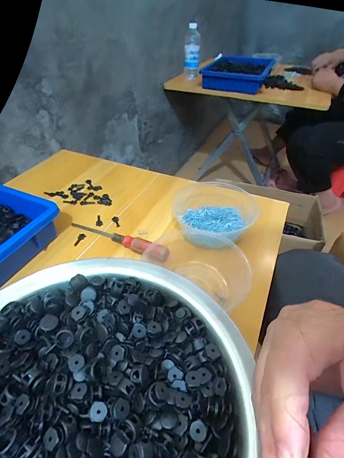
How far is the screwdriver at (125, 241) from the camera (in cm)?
45.6
